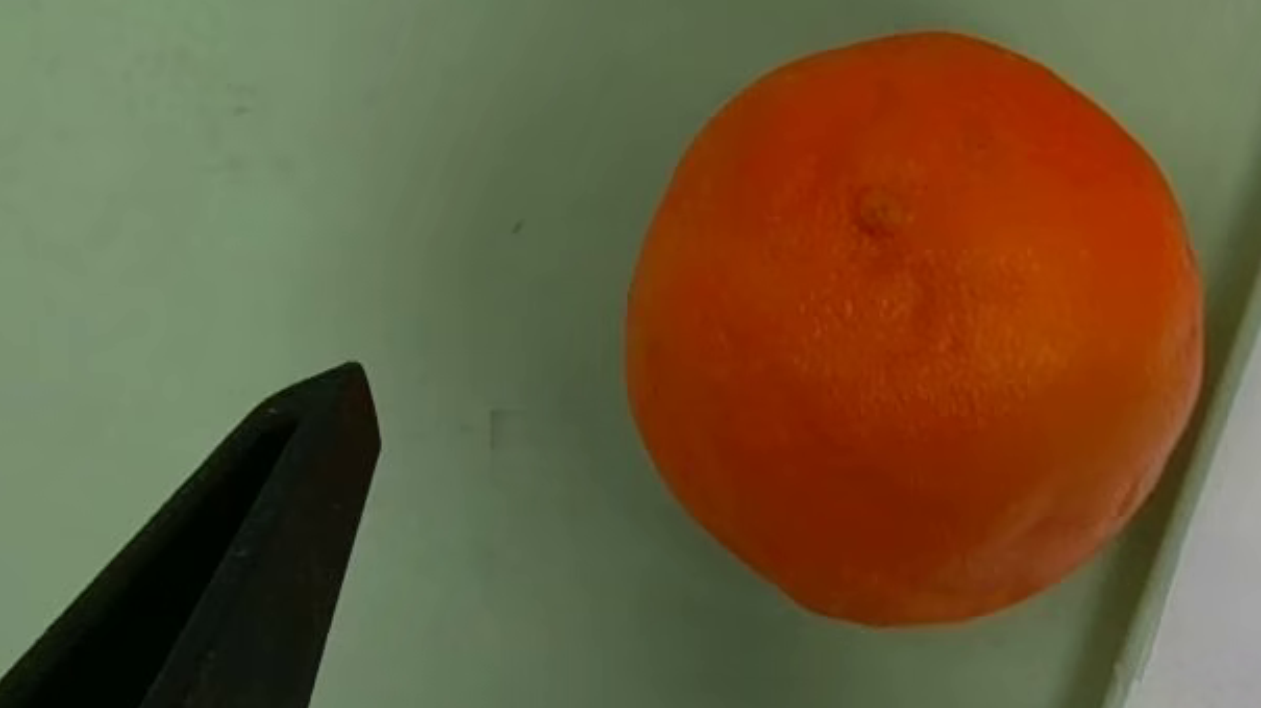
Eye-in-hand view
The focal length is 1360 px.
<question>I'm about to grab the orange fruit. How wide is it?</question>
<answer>approximately 7.1 cm</answer>
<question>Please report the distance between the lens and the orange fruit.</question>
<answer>approximately 14.5 cm</answer>
